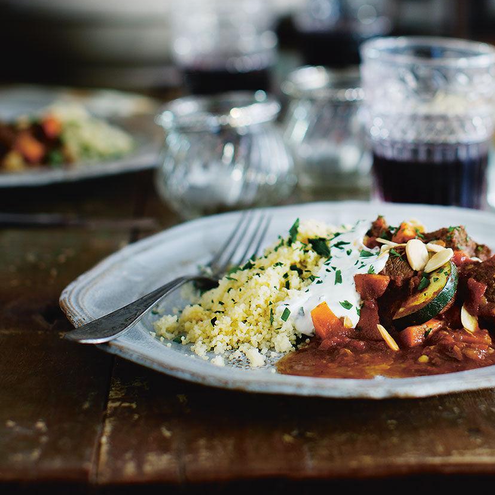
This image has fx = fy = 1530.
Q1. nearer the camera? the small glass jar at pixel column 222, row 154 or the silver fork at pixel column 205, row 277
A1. silver fork

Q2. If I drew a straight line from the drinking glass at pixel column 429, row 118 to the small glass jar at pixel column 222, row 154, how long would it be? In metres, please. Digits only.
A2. 0.128

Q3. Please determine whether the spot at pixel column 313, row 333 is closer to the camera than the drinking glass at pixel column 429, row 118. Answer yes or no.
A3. yes

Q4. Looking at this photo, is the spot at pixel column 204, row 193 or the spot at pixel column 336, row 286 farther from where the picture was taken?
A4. spot at pixel column 204, row 193

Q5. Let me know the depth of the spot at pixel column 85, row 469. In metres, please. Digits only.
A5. 0.641

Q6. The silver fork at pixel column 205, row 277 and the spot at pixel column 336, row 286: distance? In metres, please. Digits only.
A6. 0.078

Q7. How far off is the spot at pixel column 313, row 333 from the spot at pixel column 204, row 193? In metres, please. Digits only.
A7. 0.232

